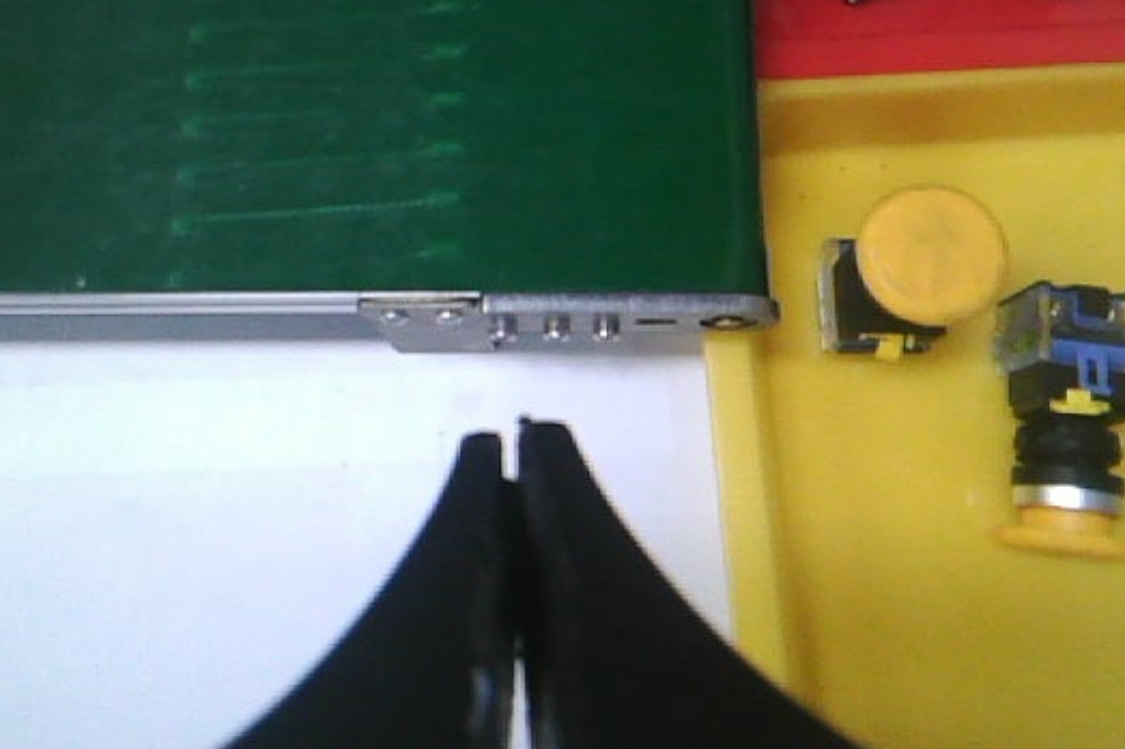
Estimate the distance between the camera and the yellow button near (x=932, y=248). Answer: 27.4 centimeters.
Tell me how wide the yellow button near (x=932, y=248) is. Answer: 3.7 centimeters.
